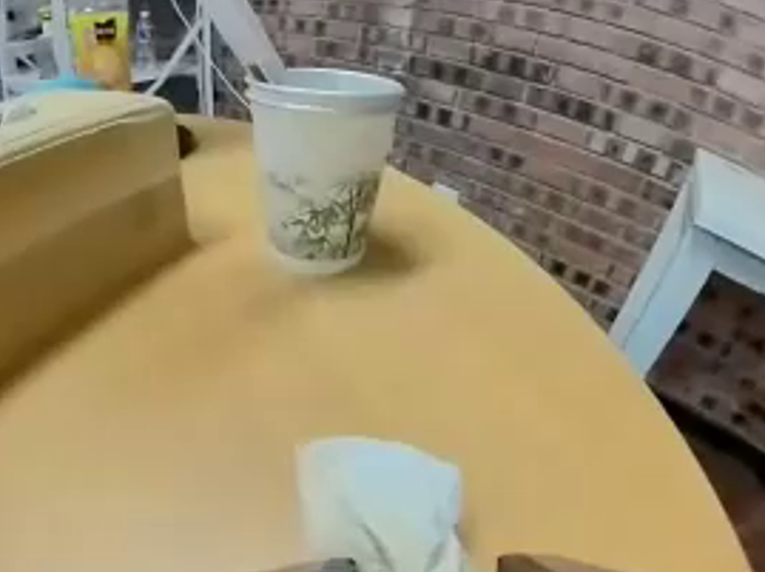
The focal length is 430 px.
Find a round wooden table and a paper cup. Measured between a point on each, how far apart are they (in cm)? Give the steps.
Round wooden table: pixel (58, 485), depth ≈ 12.1 cm
Paper cup: pixel (325, 169), depth ≈ 19.0 cm
Offset in the image plane ≈ 15.4 cm
Depth offset = 19.0 - 12.1 = 6.9 cm
Total distance = sqrt(offset in the image plane^2 + depth offset^2) = sqrt(15.4^2 + 6.9^2) = 16.9 cm
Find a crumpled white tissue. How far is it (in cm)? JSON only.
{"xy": [396, 570], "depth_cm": 10.9}
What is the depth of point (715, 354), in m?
1.063
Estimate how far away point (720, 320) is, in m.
1.012
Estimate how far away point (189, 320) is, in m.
0.190
